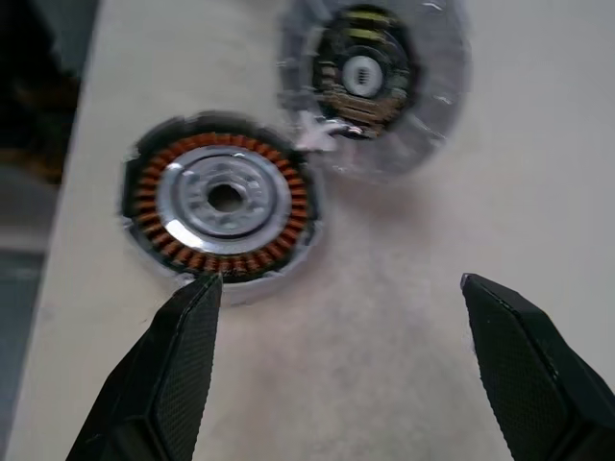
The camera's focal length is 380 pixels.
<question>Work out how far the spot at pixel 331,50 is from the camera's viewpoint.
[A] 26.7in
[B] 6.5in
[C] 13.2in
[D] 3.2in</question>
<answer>[B] 6.5in</answer>
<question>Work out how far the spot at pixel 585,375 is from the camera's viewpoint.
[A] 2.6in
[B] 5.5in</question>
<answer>[A] 2.6in</answer>
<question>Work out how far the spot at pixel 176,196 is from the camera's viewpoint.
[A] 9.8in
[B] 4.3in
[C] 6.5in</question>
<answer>[C] 6.5in</answer>
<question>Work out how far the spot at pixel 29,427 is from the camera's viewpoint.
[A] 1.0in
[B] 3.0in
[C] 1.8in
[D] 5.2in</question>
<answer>[D] 5.2in</answer>
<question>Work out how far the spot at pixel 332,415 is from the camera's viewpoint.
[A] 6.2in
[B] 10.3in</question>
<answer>[A] 6.2in</answer>
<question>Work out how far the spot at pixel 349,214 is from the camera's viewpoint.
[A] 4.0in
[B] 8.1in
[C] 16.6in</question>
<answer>[B] 8.1in</answer>
